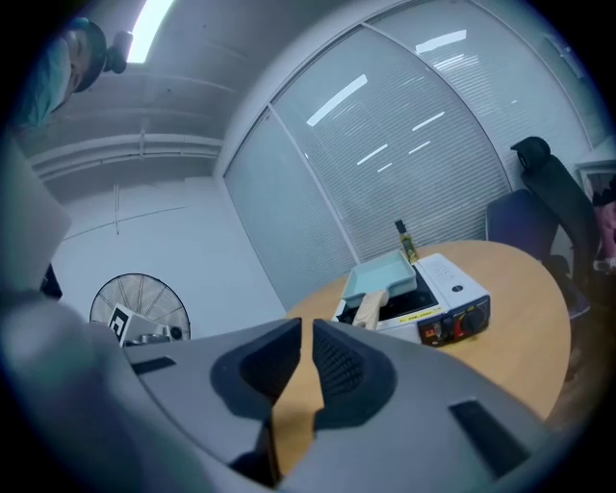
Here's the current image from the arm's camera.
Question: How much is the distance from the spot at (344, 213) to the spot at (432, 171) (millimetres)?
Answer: Around 601 mm

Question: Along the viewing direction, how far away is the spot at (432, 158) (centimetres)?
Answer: Around 58.4 cm

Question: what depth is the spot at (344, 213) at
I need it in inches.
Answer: Around 38.2 in

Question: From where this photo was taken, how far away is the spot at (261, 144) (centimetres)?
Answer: Around 119.2 cm

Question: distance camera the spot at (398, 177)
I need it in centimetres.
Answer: Around 72.2 cm

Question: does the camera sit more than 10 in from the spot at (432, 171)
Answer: Yes

